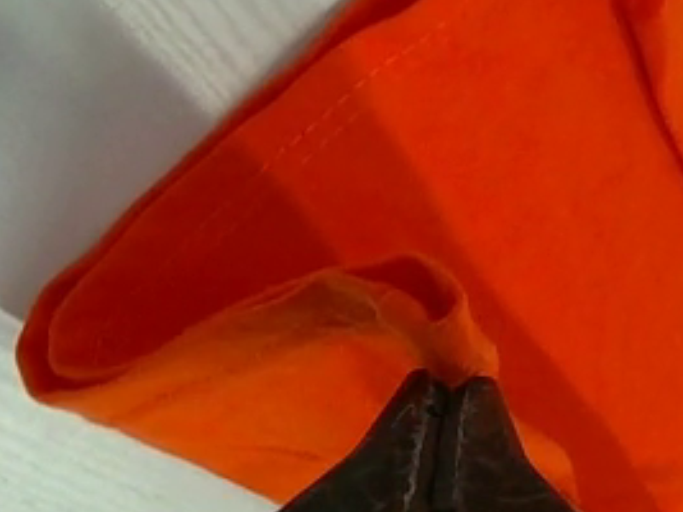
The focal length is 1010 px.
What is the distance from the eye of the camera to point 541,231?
9.54 inches

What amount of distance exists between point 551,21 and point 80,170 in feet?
0.328

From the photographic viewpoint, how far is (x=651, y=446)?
1.081ft

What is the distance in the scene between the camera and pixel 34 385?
7.30 inches

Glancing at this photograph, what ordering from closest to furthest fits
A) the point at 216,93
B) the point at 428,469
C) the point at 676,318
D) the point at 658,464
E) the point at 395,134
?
the point at 428,469, the point at 216,93, the point at 395,134, the point at 676,318, the point at 658,464

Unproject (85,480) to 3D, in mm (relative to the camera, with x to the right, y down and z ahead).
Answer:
(-51, 45, 210)

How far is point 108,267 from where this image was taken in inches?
7.25

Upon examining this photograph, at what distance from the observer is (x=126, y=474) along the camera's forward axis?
0.707ft

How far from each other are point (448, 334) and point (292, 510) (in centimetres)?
5.8

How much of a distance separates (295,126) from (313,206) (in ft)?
0.062

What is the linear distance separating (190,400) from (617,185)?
0.395 feet

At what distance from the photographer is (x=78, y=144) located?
17.3cm

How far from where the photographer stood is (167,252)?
18.9 centimetres

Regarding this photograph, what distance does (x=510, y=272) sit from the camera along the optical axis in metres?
0.244

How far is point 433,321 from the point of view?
149 mm

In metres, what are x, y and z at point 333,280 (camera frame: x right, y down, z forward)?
(-0.001, 0.004, 0.163)

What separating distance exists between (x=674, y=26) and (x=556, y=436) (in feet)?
0.428

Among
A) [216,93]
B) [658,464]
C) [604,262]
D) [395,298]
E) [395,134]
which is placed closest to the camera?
[395,298]

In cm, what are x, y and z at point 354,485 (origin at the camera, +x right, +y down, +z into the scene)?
(0.1, 2.3, 10.0)

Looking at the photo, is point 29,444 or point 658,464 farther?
point 658,464

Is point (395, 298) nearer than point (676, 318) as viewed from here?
Yes

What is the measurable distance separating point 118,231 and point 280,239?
0.104 ft

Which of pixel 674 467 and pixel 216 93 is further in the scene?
pixel 674 467
